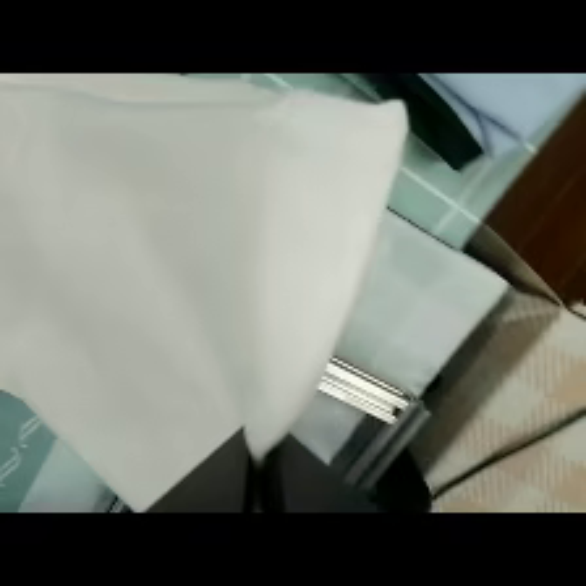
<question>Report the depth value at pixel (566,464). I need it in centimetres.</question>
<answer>Around 64.1 cm.</answer>
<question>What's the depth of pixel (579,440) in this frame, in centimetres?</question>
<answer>Around 63.1 cm.</answer>
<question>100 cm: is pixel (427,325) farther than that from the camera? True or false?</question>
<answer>False.</answer>
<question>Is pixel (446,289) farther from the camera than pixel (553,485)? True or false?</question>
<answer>False.</answer>
